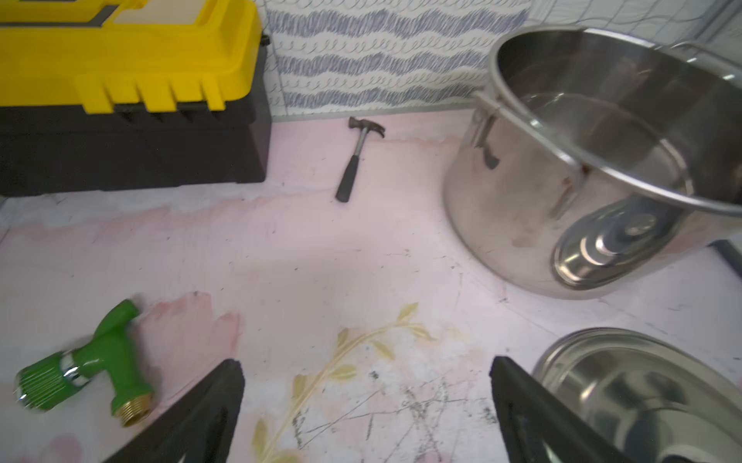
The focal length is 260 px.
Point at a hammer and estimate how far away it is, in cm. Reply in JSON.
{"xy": [364, 124], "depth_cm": 43.5}
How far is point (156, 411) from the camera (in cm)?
22.4
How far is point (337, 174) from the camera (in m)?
0.39
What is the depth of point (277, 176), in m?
0.38
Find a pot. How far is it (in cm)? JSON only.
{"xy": [593, 182], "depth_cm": 17.5}
